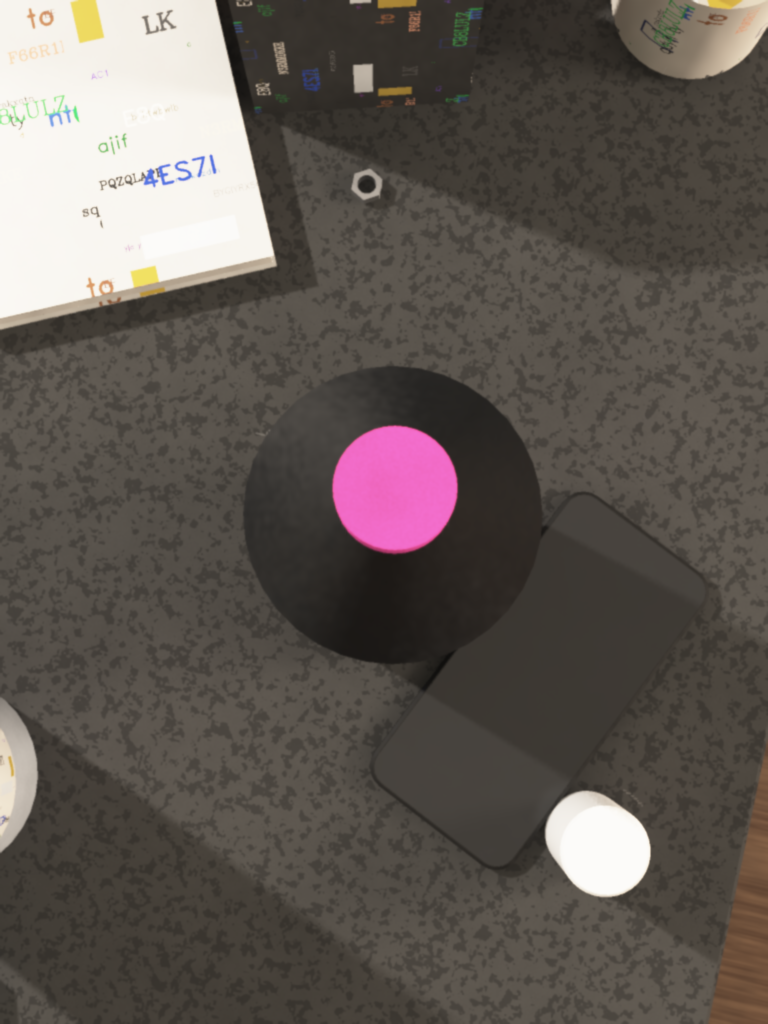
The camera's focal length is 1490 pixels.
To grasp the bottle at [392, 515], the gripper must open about 86 millimeters.
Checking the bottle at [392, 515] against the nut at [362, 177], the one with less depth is the bottle.
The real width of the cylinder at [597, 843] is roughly 35 millimeters.
